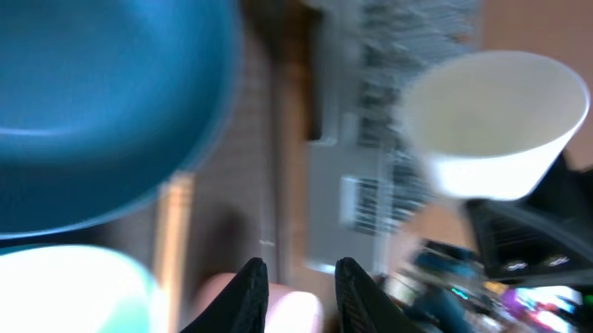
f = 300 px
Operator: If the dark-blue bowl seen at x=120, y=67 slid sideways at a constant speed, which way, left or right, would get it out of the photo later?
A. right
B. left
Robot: A. right
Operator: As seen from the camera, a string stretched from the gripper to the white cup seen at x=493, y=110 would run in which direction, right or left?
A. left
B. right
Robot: B. right
